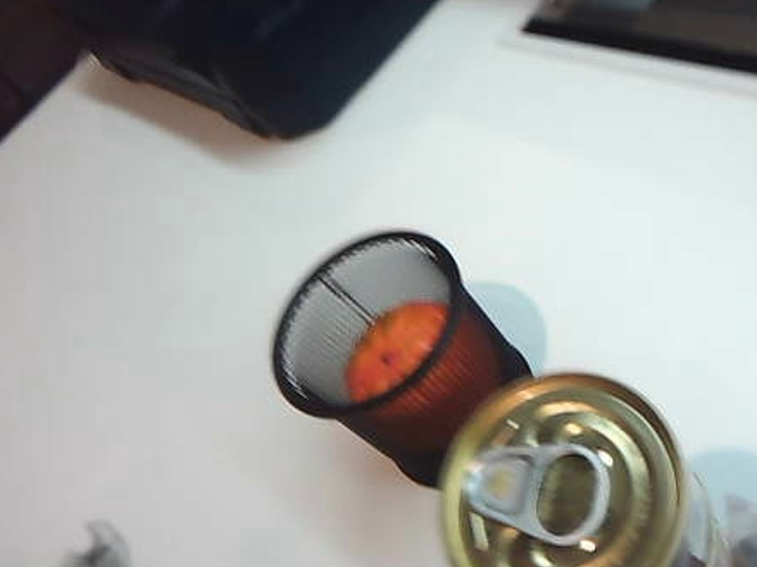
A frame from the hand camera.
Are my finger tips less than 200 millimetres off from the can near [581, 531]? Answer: yes
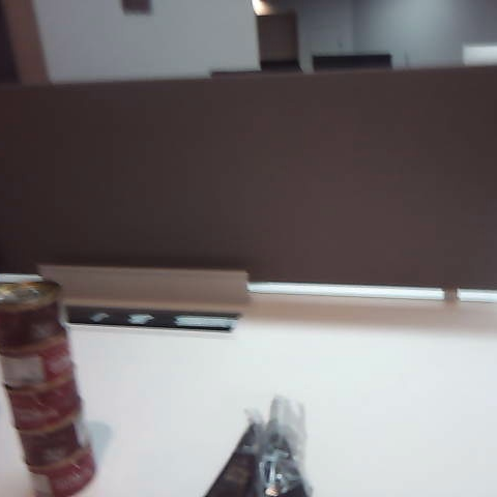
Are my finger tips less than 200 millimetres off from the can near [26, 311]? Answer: no
